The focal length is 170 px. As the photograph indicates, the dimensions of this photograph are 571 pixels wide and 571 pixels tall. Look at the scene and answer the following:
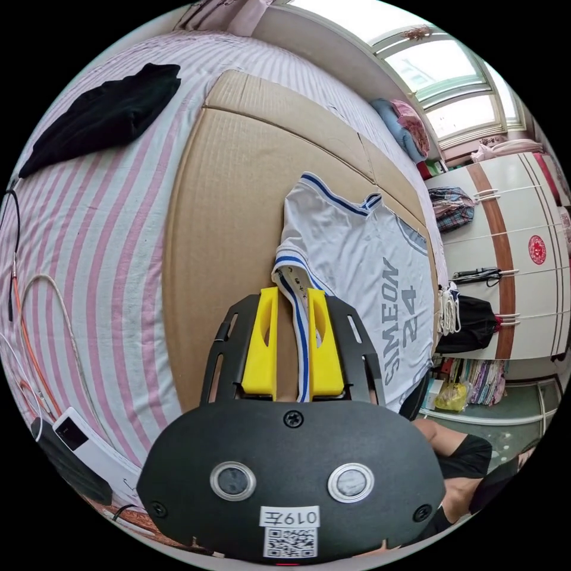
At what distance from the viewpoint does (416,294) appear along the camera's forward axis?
0.74 m

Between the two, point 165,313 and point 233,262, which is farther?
point 233,262

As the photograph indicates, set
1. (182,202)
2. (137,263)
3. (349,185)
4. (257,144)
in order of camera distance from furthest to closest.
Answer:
(349,185), (257,144), (182,202), (137,263)

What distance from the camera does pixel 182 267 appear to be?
228 millimetres

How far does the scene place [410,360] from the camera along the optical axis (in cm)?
67.8

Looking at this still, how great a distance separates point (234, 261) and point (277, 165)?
268 mm

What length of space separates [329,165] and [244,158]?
30.5 cm

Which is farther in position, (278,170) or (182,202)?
(278,170)

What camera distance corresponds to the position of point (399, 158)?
1171 mm

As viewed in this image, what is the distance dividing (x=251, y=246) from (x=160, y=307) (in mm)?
186

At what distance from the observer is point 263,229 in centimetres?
30.8

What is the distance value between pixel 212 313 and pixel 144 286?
0.394 ft

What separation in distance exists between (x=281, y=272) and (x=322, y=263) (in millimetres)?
116

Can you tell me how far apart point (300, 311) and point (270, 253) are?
125mm

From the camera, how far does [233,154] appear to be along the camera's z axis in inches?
11.09

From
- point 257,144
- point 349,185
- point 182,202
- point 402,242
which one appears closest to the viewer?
point 182,202

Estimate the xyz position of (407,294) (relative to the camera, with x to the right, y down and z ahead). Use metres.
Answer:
(0.560, 0.024, 0.663)

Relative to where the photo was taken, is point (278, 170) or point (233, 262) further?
point (278, 170)

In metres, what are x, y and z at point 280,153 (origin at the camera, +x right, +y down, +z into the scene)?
(-0.018, -0.352, 0.348)

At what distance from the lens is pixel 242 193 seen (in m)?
0.29

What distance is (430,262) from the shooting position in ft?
3.41

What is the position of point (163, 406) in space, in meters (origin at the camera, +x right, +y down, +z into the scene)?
(-0.210, 0.198, 0.194)

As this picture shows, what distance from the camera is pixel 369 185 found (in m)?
0.59
